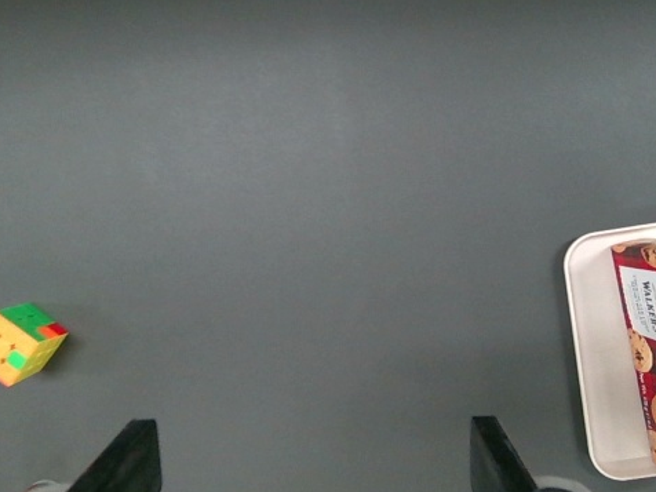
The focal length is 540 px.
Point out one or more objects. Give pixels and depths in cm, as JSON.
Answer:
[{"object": "tray", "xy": [598, 352], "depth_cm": 55.3}]

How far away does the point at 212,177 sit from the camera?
0.572 meters

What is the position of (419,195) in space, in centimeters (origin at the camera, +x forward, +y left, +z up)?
(55.7, -9.6, 5.3)

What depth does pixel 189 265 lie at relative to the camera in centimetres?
57.8

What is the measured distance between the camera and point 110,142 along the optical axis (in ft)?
1.898

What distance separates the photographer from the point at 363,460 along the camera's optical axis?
574 millimetres

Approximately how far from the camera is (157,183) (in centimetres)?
57.7

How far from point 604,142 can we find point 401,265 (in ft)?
0.804

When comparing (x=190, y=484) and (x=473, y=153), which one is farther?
(x=190, y=484)

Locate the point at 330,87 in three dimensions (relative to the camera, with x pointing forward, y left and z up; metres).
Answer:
(0.559, -0.003, 0.166)

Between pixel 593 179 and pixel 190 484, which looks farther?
pixel 190 484

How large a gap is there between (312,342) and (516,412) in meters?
0.230

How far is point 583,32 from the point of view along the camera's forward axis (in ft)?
1.762

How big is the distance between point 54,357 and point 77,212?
160 mm

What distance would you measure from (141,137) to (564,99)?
44.5cm

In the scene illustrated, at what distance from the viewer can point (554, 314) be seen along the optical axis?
0.554m

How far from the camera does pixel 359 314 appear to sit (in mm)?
567
